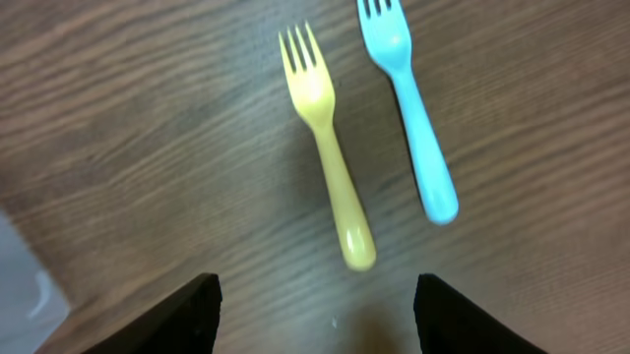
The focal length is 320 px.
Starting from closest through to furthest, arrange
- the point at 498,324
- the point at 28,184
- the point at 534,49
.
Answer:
the point at 498,324
the point at 534,49
the point at 28,184

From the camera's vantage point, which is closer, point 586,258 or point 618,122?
point 618,122

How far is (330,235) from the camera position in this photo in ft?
0.728

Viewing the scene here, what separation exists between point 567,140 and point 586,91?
3.0 centimetres

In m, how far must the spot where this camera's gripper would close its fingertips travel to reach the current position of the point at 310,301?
0.153

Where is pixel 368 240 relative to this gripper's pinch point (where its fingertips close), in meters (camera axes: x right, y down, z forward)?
(0.038, 0.009, 0.121)

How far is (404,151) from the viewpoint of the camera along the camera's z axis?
0.675ft

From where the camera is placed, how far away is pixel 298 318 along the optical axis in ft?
0.790

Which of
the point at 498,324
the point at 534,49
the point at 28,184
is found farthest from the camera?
the point at 28,184

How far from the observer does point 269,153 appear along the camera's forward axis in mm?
206

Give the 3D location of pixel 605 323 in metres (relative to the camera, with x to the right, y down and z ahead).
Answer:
(0.222, 0.111, 0.240)

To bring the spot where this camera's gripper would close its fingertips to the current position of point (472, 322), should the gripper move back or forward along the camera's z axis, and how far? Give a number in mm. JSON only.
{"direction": "back", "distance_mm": 31}

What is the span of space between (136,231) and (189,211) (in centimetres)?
4.2

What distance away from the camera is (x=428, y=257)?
226 millimetres

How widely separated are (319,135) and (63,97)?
161mm

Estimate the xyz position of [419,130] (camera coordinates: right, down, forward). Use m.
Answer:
(0.065, -0.027, 0.193)

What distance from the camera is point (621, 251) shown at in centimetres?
22.4

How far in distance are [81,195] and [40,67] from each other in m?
0.083

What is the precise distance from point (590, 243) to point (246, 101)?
255mm

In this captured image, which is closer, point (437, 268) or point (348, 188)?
point (348, 188)

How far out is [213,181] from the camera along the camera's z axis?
8.32 inches

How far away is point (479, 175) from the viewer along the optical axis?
0.687 feet

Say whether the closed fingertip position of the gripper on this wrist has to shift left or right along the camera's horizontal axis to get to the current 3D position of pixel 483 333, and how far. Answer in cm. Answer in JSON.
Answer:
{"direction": "right", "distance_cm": 3.3}

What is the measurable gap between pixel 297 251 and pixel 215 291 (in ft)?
0.438

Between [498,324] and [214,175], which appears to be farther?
[214,175]

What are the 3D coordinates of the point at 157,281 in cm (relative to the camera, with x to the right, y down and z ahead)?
(-11.3, 7.8, 23.2)

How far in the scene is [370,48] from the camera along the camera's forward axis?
0.183 metres
